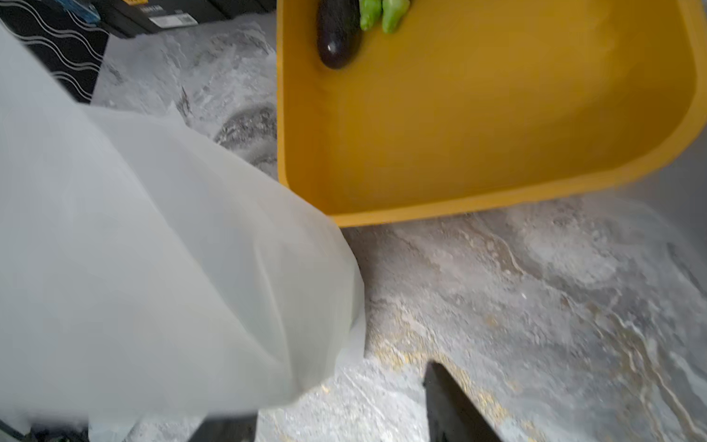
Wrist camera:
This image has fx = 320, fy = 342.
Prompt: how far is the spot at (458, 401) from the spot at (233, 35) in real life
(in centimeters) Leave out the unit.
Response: 46.4

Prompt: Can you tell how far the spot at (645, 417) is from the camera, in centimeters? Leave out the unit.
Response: 19.3

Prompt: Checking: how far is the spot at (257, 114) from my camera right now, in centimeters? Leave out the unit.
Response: 36.4

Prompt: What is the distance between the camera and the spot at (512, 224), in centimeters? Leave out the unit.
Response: 23.6

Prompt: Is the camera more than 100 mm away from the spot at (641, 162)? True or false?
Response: true

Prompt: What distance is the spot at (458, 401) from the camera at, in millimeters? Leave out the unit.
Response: 79

